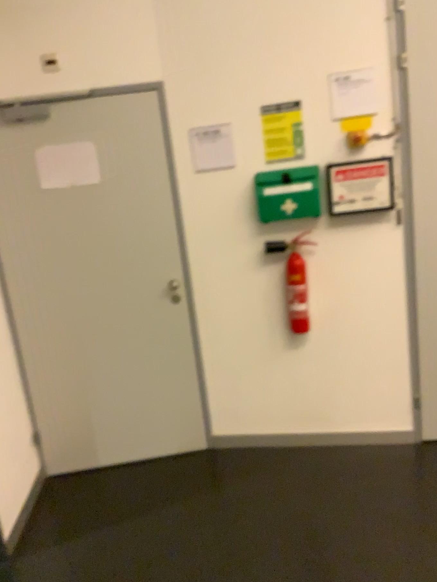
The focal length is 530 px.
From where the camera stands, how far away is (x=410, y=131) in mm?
2519

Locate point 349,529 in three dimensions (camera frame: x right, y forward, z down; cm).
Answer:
(57, 228, 103)

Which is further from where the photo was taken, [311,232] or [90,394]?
[90,394]

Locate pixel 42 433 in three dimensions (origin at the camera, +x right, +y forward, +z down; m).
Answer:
(-0.98, 2.94, 0.79)

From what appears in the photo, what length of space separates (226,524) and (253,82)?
2.10 m

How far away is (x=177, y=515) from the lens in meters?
2.53

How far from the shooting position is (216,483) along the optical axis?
2.74m

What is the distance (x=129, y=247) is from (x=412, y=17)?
175cm

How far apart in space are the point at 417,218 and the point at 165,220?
50.3 inches

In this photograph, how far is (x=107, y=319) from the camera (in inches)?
112

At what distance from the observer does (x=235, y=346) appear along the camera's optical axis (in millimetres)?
2911

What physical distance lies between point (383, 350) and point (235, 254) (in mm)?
940

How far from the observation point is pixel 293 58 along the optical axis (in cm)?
252

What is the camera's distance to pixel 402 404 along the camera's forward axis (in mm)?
2863

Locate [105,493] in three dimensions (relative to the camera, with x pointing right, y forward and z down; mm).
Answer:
(-596, 2782, 1068)

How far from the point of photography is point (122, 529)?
8.13 feet

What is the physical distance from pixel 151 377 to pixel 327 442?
3.49 ft

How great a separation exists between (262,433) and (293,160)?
5.04 ft

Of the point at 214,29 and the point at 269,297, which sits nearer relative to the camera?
the point at 214,29

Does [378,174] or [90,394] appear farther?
[90,394]

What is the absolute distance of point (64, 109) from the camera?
102 inches
